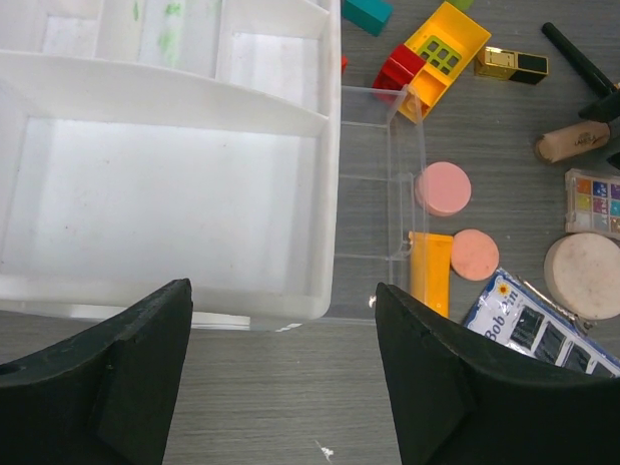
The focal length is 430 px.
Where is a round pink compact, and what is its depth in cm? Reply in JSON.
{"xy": [444, 188], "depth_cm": 43.9}
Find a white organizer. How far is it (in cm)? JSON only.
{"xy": [116, 148], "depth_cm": 22.3}
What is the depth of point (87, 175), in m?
0.219
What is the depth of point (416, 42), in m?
0.485
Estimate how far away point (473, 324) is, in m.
0.421
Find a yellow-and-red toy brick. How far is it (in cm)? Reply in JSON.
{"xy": [447, 41], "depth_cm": 49.4}
